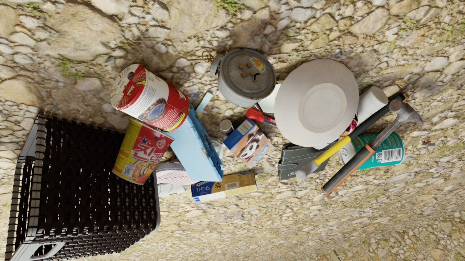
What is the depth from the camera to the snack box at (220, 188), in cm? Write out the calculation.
Edge pixels: (191, 193), (255, 180)
Actual size across the view ≈ 20.9 cm
Apparent size = √((255 - 191)² + (193 - 180)²) = 65 px
Focal length ≈ 330 px
Distance = focal length · actual size / apparent size = 330 · 20.9 / 65 = 106.1 cm
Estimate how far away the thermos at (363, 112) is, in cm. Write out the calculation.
Edge pixels: (313, 147), (385, 94)
Actual size across the view ≈ 22.4 cm
Apparent size = √((385 - 313)² + (147 - 94)²) = 89 px
Distance = focal length · actual size / apparent size = 330 · 22.4 / 89 = 83.1 cm
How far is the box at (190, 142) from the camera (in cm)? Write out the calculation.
Edge pixels: (186, 116), (221, 181)
Actual size across the view ≈ 16.9 cm
Apparent size = √((221 - 186)² + (181 - 116)²) = 74 px
Distance = focal length · actual size / apparent size = 330 · 16.9 / 74 = 75.4 cm
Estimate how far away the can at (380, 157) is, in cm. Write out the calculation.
Edge pixels: (339, 156), (404, 147)
Actual size across the view ≈ 18.7 cm
Apparent size = √((404 - 339)² + (156 - 147)²) = 66 px
Distance = focal length · actual size / apparent size = 330 · 18.7 / 66 = 93.5 cm
